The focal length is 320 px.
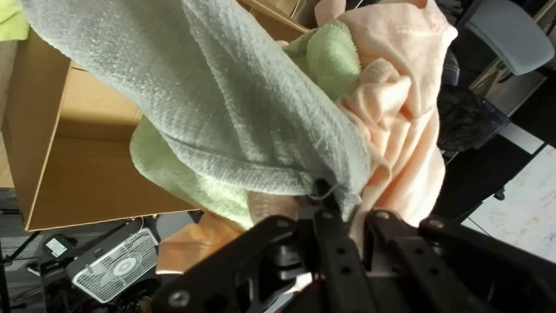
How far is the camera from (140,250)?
224.3 centimetres

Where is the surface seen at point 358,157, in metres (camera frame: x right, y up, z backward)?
(0.034, 0.000, -0.137)

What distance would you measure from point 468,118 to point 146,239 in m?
2.433

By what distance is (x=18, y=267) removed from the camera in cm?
190.6

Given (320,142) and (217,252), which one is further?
(320,142)

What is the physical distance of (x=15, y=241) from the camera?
1.706 metres

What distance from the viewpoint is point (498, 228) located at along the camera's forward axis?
253.2 centimetres

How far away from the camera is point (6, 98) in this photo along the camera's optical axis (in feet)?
1.976

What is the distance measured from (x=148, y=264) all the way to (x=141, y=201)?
2.003 meters

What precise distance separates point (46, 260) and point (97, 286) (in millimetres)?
371

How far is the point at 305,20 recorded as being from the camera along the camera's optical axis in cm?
92.1

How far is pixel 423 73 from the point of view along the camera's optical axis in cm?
16.1

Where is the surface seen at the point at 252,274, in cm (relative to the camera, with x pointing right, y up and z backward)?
(-0.9, -3.6, -10.0)

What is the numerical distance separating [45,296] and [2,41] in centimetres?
194.1

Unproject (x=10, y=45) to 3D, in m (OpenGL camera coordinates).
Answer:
(-0.468, 0.196, -0.555)

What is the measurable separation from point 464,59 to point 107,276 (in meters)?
2.746

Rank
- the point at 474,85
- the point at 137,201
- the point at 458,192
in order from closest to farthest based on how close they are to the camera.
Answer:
the point at 137,201 → the point at 474,85 → the point at 458,192

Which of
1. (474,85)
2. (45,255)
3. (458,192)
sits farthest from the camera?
(458,192)

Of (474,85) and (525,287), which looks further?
(474,85)

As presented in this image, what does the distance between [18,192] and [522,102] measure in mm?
2989

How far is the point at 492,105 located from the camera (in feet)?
7.596

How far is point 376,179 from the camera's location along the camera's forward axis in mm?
144
